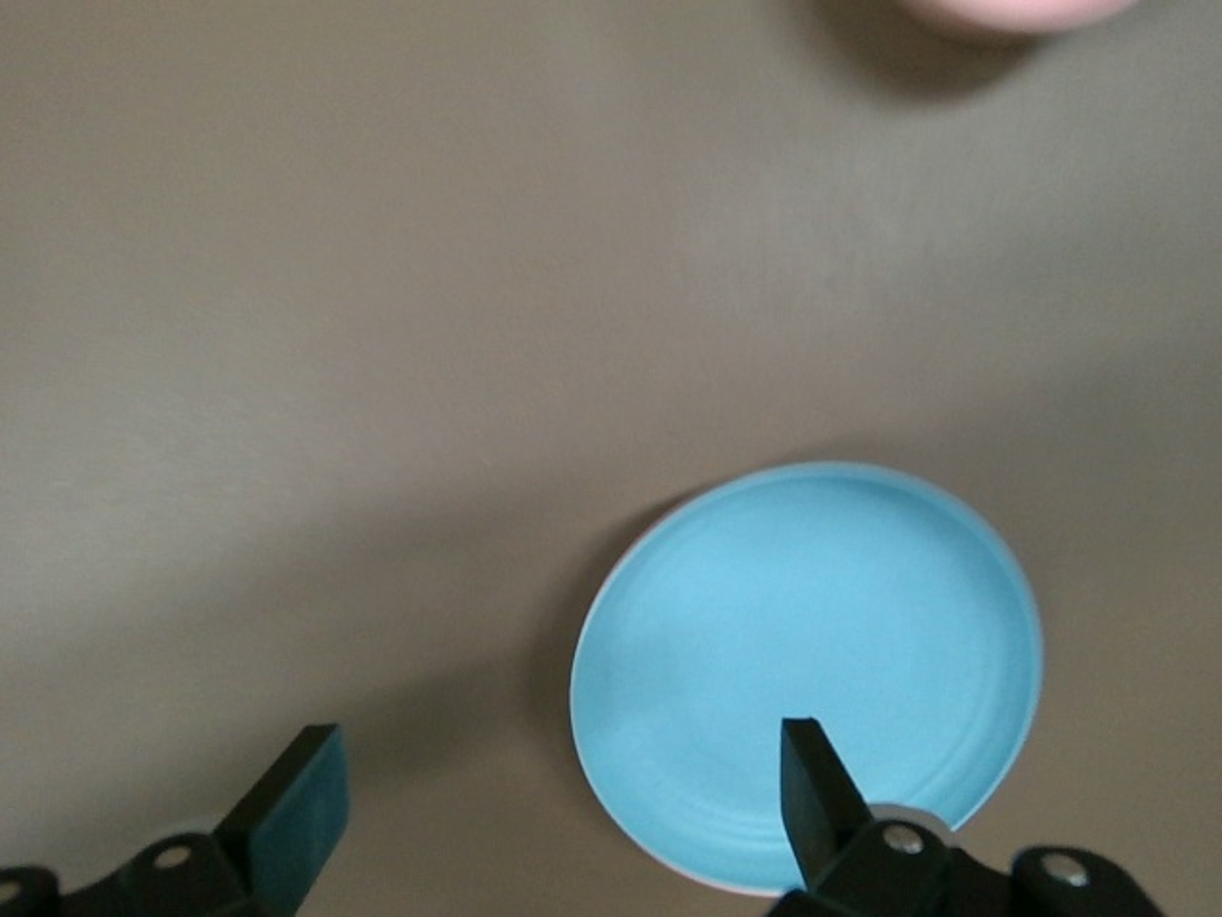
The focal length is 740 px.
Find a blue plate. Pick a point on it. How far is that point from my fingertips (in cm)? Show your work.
Where the fingertips would meet: at (567, 730), depth ≈ 16.4 cm
Blue plate: at (810, 669), depth ≈ 33.9 cm
Forward = object depth − fingertip depth = 33.9 − 16.4 = 17.5 cm
Right of the fingertips ≈ 10.0 cm
Down from the fingertips ≈ 3.6 cm
Straight-line distance = √(forward² + right² + down²) = √(17.5² + 10.0² + 3.6²) = 20.5 cm
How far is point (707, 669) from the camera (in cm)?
33.5
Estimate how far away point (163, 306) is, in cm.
33.4
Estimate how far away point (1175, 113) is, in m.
0.32
